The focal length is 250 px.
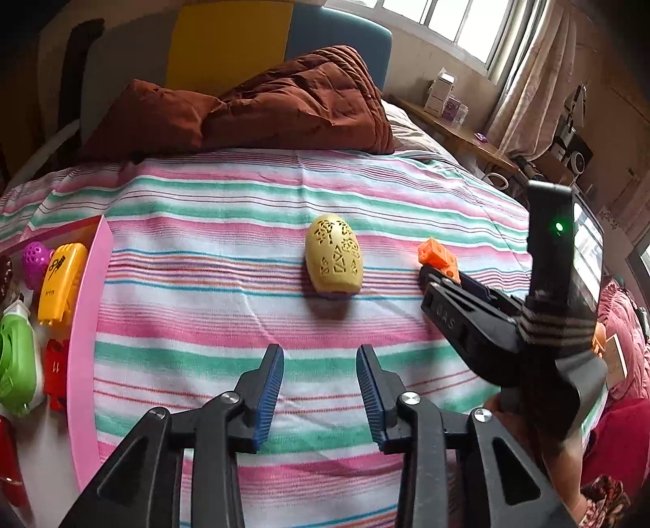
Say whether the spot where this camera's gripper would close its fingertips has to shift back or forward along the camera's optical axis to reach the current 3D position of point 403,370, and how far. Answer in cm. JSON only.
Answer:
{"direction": "forward", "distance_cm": 2.7}

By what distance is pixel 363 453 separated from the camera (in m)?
0.118

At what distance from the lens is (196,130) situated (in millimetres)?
236

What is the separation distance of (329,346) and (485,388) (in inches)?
5.45

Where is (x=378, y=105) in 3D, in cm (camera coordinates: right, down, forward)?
(10.7, -32.4, 36.2)

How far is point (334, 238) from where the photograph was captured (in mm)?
180

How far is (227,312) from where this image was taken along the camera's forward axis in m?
0.152

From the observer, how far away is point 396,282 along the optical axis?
208 mm

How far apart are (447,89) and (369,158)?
83.5cm

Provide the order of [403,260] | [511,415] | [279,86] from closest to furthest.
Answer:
[511,415] < [403,260] < [279,86]

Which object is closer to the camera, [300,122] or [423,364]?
[423,364]

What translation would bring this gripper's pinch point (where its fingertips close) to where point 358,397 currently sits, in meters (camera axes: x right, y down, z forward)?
(0.024, 0.034, 0.009)

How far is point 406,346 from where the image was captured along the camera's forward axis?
0.170 m

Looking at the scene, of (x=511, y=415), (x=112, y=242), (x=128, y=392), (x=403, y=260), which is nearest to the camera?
(x=511, y=415)

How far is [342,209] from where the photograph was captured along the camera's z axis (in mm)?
248

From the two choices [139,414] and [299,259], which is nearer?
[139,414]

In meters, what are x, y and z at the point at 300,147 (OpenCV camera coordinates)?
(-0.027, -0.188, 0.307)

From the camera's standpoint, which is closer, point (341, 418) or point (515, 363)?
point (515, 363)

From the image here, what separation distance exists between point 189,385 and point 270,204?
175 mm

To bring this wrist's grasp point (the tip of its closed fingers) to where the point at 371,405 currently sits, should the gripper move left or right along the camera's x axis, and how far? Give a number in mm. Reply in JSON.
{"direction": "right", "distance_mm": 20}

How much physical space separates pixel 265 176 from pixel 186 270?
150 millimetres

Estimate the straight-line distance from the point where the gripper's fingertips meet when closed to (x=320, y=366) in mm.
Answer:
23

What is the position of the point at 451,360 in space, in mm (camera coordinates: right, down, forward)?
(104, 61, 170)

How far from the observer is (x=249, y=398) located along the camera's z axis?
73 mm

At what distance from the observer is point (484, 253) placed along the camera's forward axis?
274 millimetres

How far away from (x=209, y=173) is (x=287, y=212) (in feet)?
0.352

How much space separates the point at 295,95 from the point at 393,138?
24.5 cm
